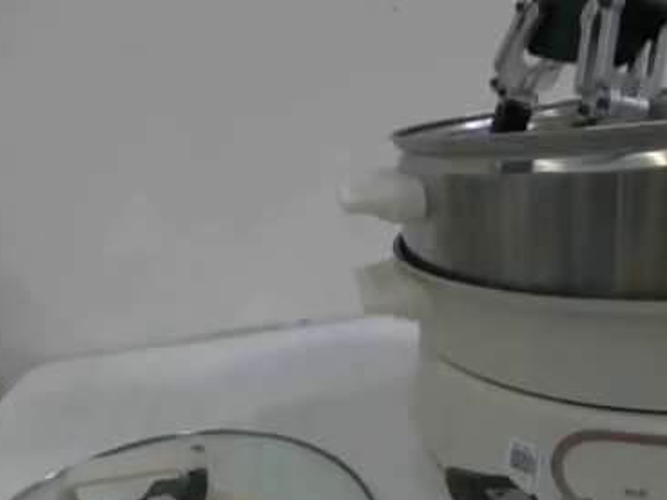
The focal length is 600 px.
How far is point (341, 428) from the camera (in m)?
0.477
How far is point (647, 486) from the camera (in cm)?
28.3
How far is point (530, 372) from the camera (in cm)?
30.1
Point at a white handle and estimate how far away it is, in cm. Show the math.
Pixel: (386, 194)
Opposite edges: (339, 196), (425, 196)
Span in pixels = 425 - 339 = 86 px
Actual span ≈ 4.9 cm
Distance = focal length * actual span / span in pixels = 600 * 4.9 / 86 = 34.2 cm
